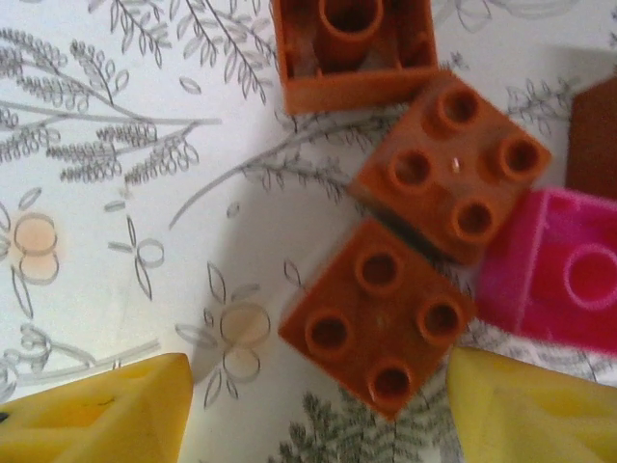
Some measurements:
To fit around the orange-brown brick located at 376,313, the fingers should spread 3.0 cm.
